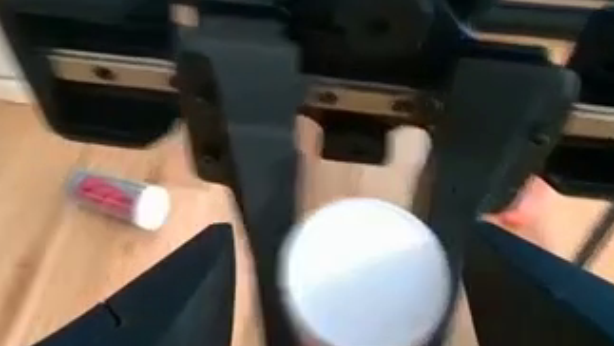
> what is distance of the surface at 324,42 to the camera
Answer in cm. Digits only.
15
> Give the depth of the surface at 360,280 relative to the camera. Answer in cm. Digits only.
10
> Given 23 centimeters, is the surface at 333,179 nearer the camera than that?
No.
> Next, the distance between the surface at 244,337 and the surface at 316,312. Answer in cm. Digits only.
27
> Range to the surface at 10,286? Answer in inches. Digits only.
15
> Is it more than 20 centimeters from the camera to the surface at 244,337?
Yes.
